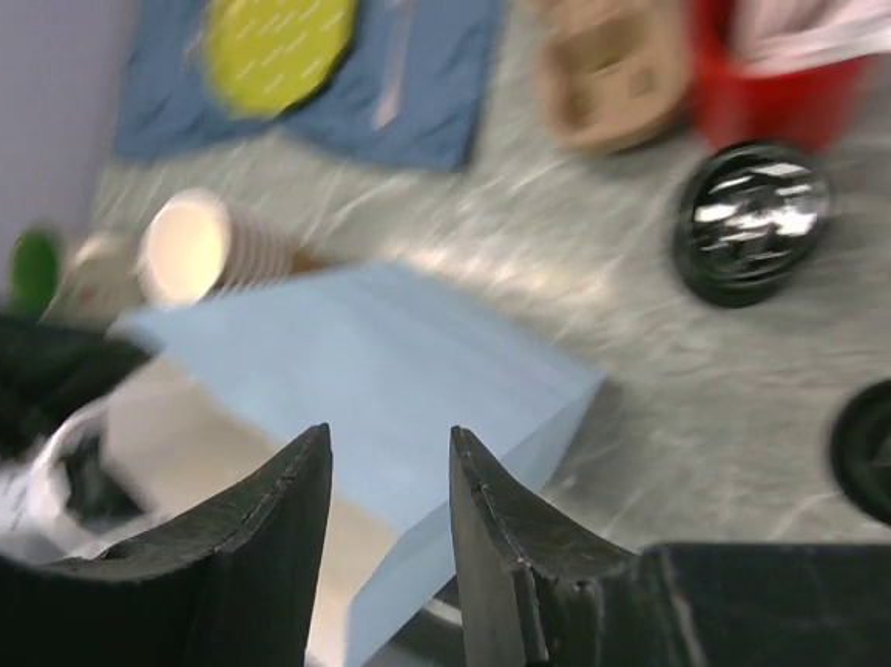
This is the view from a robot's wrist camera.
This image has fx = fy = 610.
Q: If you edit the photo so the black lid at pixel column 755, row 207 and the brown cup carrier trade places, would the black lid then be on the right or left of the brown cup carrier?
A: left
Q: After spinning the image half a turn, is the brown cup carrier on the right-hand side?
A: no
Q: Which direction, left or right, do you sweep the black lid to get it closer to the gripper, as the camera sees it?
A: left
